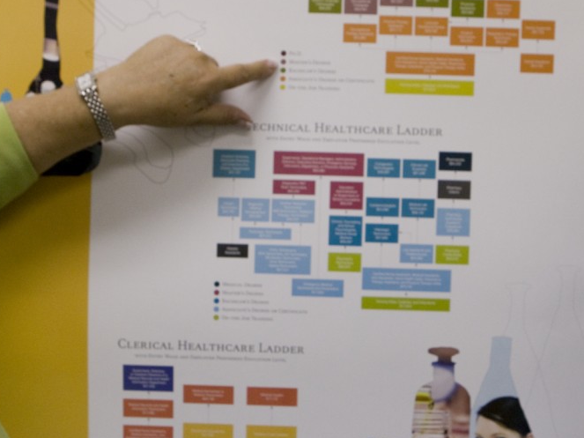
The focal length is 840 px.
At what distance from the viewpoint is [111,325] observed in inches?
42.7

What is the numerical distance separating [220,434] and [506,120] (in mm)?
538

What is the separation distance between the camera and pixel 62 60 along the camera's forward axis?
106cm

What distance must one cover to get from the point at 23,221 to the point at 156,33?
0.29 m

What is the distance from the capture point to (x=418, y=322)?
1052mm

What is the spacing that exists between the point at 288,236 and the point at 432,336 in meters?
0.22

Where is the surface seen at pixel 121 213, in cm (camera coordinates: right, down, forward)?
(-21, -1, 107)

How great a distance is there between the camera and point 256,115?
41.1 inches

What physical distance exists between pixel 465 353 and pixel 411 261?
137 millimetres

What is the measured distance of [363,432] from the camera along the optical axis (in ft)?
3.52

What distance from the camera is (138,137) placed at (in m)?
1.06

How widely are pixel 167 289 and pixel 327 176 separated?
246 mm

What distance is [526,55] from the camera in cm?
100

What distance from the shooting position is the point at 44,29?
1052 mm

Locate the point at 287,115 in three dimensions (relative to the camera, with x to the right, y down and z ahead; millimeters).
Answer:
(-5, -128, 1040)

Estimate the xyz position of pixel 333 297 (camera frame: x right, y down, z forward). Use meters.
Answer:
(0.05, 0.10, 1.06)

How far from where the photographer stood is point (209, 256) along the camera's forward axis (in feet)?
3.50

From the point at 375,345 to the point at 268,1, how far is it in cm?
45
